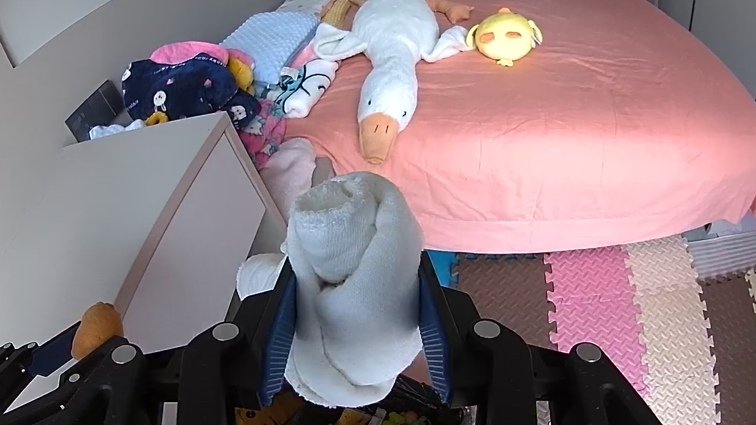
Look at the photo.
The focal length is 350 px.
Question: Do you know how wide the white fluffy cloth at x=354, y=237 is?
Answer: About 3.6 centimeters

